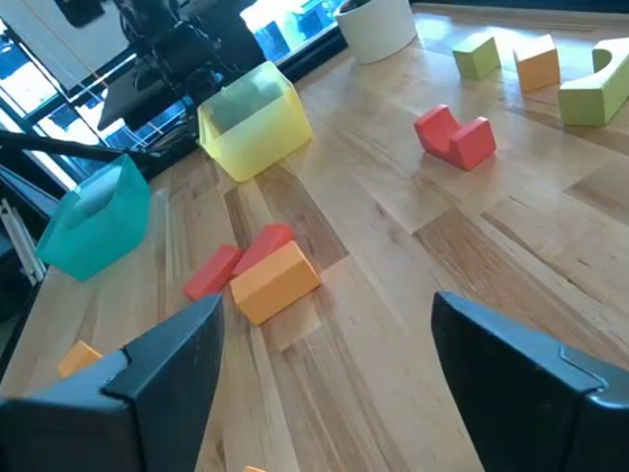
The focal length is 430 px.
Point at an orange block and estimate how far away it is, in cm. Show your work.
Location: (279, 279)
Endpoints: (238, 307), (307, 261)
Span in pixels = sqrt((307 - 238)^2 + (307 - 261)^2) = 83 px
Physical span: about 6.1 cm
Depth = focal length * physical span / span in pixels = 430 * 6.1 / 83 = 31.6 cm
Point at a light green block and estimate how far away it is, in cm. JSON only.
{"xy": [594, 93], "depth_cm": 28.0}
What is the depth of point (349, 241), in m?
0.344
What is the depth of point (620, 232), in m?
0.233
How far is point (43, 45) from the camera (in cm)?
314.8
